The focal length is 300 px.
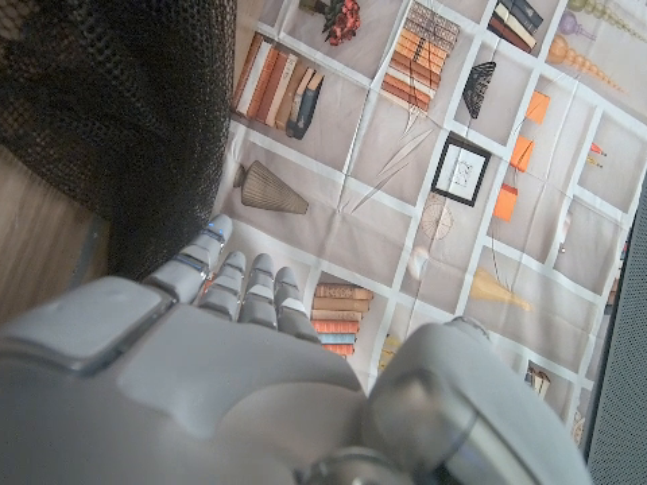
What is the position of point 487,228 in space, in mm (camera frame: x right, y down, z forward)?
(318, -24, 619)

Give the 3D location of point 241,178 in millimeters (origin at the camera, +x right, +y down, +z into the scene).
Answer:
(-145, -103, 517)

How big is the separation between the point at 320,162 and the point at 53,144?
0.44m

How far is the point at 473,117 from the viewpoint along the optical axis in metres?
0.62

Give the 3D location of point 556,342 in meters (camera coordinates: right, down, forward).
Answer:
(0.471, 0.192, 0.648)

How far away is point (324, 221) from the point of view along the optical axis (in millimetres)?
548

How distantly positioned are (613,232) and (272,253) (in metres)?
0.71

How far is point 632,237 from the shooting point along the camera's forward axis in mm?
1280

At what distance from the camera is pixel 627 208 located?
0.69m

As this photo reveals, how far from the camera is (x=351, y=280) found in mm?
556

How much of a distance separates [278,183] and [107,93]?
403 mm

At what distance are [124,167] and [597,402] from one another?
1673 millimetres

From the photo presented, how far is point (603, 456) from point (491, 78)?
4.364ft

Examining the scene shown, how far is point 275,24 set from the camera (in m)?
0.54

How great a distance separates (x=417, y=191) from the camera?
58.9 cm

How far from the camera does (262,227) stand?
0.52 meters

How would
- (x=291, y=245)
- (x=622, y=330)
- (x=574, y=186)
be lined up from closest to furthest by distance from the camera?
(x=291, y=245), (x=574, y=186), (x=622, y=330)

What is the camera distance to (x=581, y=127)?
26.37 inches

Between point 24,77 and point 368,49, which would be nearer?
point 24,77

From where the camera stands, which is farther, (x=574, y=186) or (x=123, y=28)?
(x=574, y=186)

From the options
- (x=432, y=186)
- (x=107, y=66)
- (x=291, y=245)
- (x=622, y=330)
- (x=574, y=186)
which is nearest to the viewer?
(x=107, y=66)

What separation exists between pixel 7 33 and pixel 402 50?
1.981 ft

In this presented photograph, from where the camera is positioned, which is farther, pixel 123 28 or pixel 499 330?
pixel 499 330
